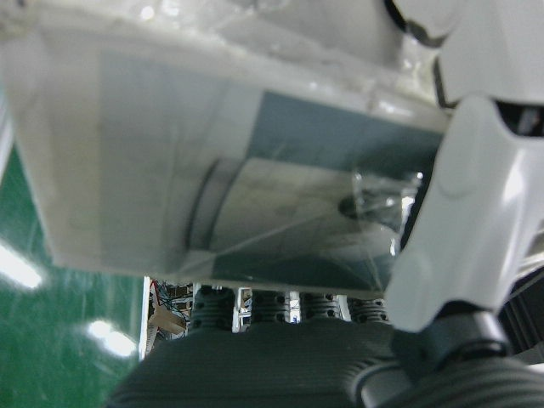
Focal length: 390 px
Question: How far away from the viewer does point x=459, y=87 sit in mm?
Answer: 75 mm

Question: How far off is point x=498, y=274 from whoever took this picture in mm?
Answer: 72 mm

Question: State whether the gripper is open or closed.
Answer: Partly closed, against the plastic-wrapped item

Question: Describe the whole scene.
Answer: A flat item in clear, shiny plastic packaging fills much of the upper view, next to white and black robotic fingers. Dark, ribbed gripper parts run along the bottom, with a cluttered area partly visible behind them. A glossy green floor on the left reflects bright lights.

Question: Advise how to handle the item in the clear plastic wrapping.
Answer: Grip it gently but securely, since the thin plastic wrapping could slip or tear.

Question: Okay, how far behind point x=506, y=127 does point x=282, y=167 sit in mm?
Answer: 24 mm

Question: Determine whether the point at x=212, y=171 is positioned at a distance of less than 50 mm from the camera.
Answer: No

